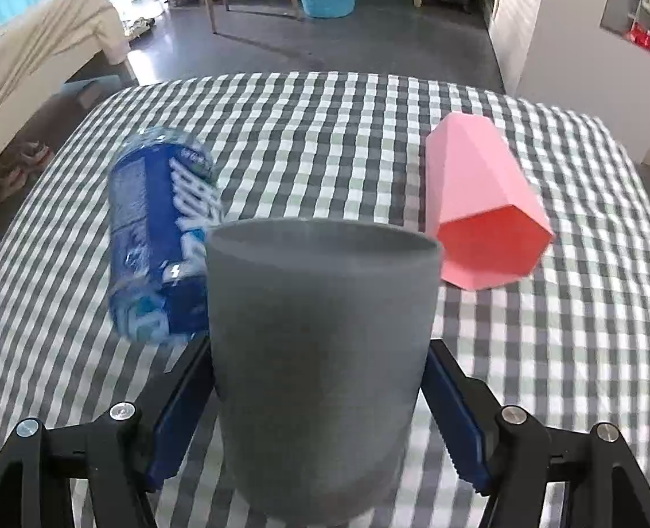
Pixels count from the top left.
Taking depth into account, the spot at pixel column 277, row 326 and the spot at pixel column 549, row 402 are 6.4 in apart.
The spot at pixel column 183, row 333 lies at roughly 7.1 in from the camera.
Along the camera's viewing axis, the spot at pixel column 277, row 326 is 3.1 in out.
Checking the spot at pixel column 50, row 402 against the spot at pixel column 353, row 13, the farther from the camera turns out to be the spot at pixel column 353, row 13.
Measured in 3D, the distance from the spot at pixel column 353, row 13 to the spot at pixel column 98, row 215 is 74.3 in.
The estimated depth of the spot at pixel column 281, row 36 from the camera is 56.6 in.
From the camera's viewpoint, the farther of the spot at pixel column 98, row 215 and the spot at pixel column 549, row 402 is the spot at pixel column 98, row 215.
